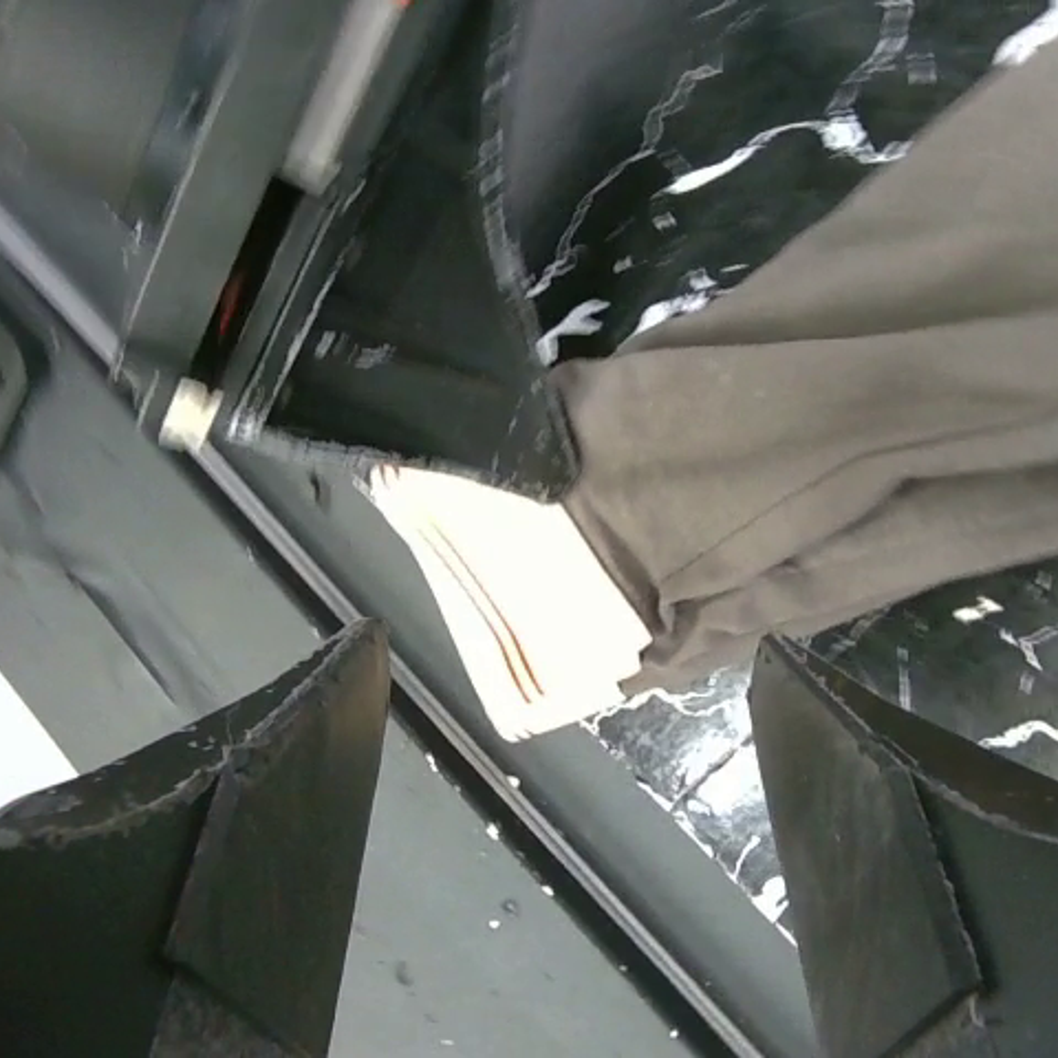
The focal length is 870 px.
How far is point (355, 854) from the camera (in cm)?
12.8
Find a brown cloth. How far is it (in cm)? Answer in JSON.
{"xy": [1001, 364], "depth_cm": 17.5}
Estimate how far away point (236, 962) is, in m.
0.084
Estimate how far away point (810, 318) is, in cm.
18.8
